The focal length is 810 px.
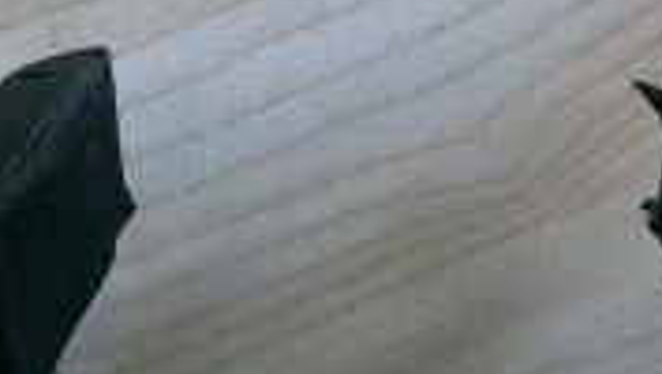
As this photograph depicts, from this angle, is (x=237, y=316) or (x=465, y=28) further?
(x=465, y=28)

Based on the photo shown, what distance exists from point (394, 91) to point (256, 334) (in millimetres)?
46

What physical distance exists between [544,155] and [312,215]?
0.04 meters

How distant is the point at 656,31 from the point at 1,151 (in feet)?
0.38

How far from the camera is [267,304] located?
0.400 feet

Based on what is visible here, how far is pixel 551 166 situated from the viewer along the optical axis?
0.13 meters

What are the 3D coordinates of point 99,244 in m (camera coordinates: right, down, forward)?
(-0.027, 0.007, 0.095)

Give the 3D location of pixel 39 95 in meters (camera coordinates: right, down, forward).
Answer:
(-0.032, -0.010, 0.088)

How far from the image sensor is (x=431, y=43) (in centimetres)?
14.0

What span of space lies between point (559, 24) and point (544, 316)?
5.3 centimetres

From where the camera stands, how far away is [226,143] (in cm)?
13.0

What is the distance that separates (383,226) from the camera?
0.13 metres

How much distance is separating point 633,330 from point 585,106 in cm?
3.8

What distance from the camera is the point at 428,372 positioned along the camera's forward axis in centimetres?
12.1

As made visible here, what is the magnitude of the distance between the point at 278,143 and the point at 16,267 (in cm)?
6.2

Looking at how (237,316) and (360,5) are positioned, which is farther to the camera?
(360,5)

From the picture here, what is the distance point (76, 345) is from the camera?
117mm

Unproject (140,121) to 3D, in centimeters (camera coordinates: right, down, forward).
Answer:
(-3.0, -1.1, 13.0)

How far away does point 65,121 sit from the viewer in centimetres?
8.5

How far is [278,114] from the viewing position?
0.436ft
